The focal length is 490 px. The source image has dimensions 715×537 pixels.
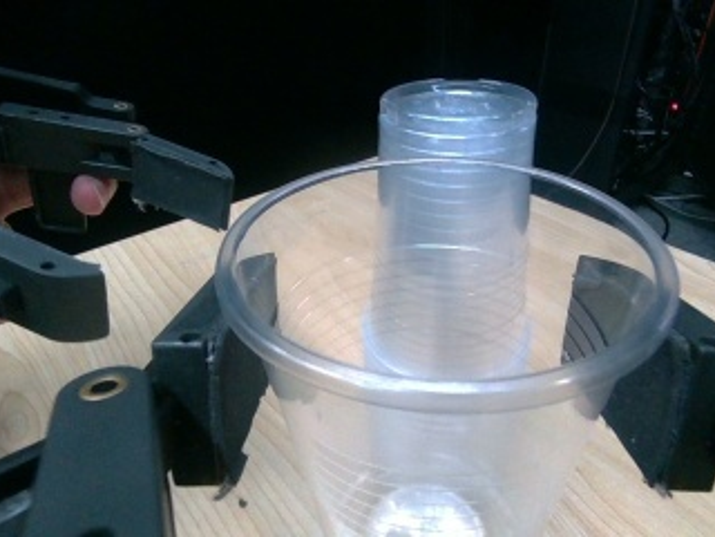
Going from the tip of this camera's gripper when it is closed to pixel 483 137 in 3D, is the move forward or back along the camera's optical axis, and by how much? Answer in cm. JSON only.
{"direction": "forward", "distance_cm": 2.5}

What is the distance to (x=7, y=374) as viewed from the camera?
1.041 feet

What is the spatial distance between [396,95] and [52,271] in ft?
0.363

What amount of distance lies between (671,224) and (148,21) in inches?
62.76

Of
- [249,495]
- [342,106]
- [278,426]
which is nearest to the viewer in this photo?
[249,495]

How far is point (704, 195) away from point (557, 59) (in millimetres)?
846

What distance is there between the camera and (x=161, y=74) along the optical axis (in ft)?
2.753

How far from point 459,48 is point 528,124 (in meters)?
1.304

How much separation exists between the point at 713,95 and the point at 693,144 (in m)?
0.175

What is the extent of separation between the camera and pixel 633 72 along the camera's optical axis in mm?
1199

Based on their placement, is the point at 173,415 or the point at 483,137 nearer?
the point at 173,415

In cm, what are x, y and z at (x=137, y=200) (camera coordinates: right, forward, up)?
(-8.4, 18.7, 2.6)

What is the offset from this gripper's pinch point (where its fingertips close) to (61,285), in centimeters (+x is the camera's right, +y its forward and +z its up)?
(-8.2, 0.3, 0.5)

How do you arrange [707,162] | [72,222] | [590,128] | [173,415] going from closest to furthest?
[173,415] < [72,222] < [590,128] < [707,162]

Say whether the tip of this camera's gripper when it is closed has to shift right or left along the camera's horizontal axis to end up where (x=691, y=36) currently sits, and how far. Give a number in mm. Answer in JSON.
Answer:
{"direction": "right", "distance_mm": 1077}

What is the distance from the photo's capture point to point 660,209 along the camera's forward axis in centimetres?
163.1

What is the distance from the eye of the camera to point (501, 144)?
0.140m

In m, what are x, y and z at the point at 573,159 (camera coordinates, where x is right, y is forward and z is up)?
(0.619, 1.368, 0.311)

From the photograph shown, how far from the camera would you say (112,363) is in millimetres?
320

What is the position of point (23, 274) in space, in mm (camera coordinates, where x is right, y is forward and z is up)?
(-78, 116, -1)

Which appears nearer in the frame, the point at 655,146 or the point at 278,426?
the point at 278,426

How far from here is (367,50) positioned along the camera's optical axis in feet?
3.667

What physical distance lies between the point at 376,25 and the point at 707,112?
1.193 m

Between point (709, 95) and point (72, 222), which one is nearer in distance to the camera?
point (72, 222)

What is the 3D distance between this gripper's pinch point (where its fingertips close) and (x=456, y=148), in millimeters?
53

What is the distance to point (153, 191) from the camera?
18.3cm

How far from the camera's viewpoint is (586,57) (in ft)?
4.022
